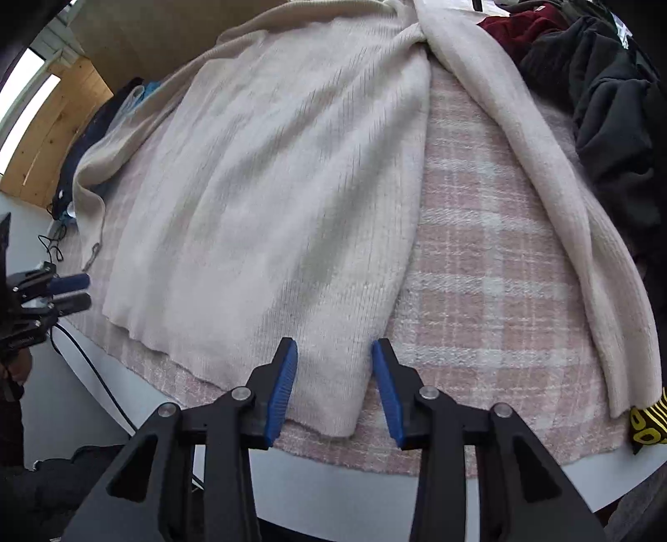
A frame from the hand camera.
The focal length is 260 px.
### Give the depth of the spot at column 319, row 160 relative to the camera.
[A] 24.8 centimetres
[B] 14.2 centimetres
B

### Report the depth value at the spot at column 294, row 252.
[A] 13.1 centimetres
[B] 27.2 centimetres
A

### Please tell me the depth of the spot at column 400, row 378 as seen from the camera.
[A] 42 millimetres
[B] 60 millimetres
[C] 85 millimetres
C

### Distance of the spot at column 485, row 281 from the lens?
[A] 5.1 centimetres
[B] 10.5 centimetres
B

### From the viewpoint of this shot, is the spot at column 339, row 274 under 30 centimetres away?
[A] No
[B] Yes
B

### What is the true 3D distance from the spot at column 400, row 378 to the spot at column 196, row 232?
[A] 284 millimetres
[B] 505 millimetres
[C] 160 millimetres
C

